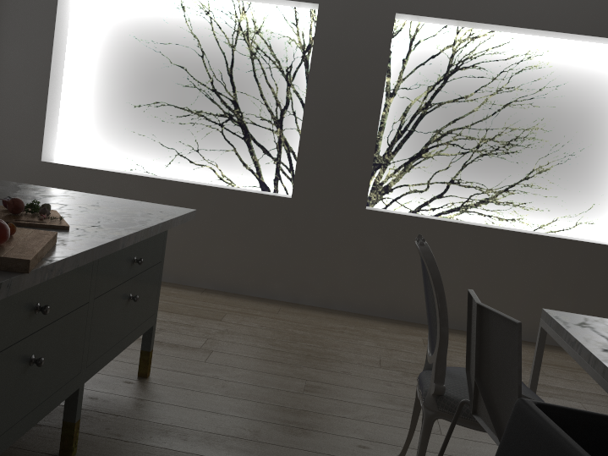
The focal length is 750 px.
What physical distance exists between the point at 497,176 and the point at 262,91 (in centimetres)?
173

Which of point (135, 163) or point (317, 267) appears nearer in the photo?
point (317, 267)

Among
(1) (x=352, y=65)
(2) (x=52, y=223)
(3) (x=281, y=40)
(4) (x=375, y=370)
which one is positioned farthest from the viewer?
(3) (x=281, y=40)

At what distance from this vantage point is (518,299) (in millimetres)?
4895

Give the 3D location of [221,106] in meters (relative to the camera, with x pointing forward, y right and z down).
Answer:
(5.32, -0.59, -0.87)

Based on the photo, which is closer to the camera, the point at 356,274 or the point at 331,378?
the point at 331,378

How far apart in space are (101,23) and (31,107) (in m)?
0.83

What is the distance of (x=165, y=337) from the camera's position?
3.75 m

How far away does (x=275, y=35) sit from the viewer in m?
5.24

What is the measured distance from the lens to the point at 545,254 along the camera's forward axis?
4850 mm

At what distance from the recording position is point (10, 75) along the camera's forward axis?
5.00 m

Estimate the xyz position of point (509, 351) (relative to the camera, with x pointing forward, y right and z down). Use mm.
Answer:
(1781, 479, 288)

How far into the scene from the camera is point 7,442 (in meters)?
1.81

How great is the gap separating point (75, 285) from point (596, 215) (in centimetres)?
406

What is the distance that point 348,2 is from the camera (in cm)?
478

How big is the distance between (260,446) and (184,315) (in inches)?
67.1

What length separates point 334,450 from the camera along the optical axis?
8.85ft

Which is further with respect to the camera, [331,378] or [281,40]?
[281,40]

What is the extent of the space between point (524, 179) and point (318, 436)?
3.02m

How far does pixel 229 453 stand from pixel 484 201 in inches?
128

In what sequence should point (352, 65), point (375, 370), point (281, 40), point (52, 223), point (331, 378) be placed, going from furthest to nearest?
point (281, 40)
point (352, 65)
point (375, 370)
point (331, 378)
point (52, 223)

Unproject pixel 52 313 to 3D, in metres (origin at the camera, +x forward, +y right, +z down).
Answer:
(1.97, -0.67, 0.23)

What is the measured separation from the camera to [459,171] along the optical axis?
5.24m
